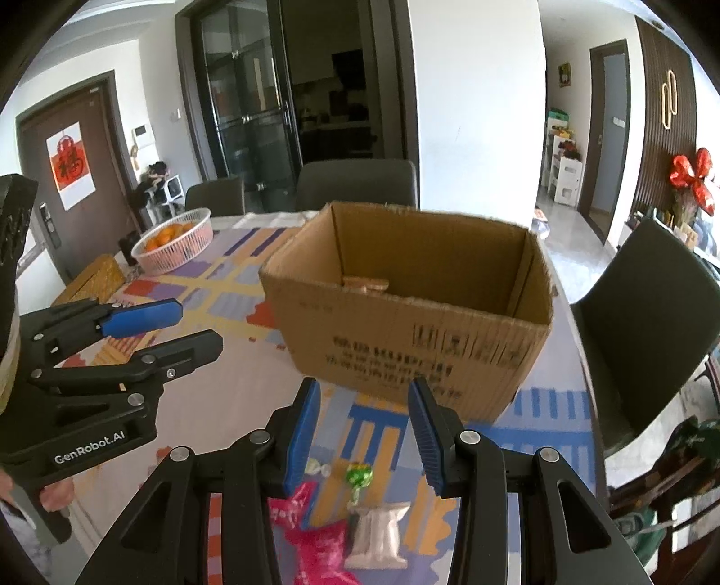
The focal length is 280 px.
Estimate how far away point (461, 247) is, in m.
0.277
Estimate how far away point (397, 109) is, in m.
1.121
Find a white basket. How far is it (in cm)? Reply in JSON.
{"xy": [183, 248], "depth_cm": 54.9}
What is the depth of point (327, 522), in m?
0.189
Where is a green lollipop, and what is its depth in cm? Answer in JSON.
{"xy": [358, 476], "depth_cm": 20.3}
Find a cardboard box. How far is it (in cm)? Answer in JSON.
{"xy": [463, 315], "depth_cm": 15.9}
